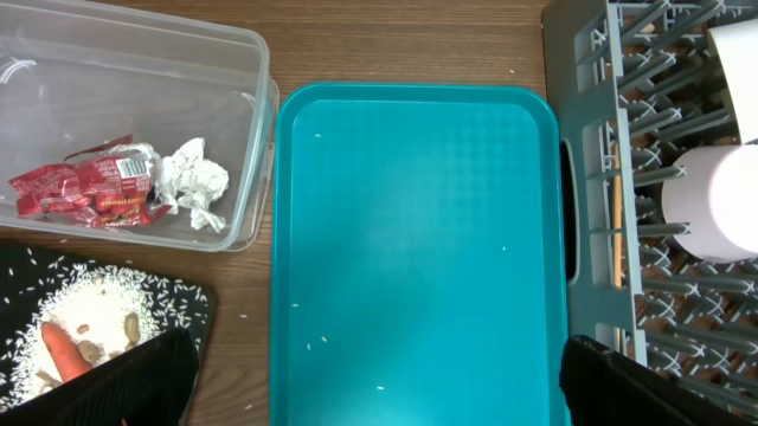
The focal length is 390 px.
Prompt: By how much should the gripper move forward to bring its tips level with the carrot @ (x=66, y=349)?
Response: 19.9 cm.

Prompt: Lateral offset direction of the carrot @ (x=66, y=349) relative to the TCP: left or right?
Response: Left.

